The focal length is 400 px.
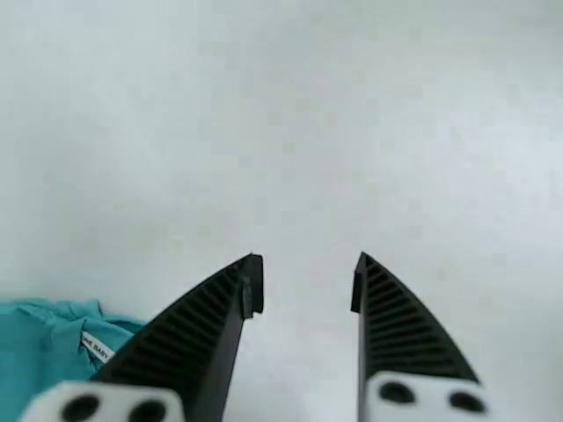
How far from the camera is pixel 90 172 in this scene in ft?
0.803

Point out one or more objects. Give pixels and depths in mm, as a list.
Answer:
- teal shirt [45, 331]: 249 mm

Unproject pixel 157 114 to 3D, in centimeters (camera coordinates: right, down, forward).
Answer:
(-6.7, -5.3, 23.2)

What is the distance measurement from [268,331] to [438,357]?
16.9cm

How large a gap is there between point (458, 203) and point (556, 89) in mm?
70

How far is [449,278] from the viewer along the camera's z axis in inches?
8.66

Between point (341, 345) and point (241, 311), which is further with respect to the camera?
point (341, 345)

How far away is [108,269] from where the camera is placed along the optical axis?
255 millimetres

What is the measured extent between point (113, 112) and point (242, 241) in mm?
107

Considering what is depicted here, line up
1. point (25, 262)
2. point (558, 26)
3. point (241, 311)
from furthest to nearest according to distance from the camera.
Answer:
point (25, 262) → point (558, 26) → point (241, 311)

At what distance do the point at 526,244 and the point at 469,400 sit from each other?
167mm

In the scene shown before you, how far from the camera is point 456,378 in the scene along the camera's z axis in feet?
0.256

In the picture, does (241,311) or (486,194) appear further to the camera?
(486,194)

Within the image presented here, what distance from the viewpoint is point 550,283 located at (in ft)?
0.692

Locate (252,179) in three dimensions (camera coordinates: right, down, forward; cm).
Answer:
(-1.1, -1.5, 22.9)

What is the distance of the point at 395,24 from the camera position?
199 mm

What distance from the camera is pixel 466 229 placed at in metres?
0.213

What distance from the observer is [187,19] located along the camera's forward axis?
21.7 cm
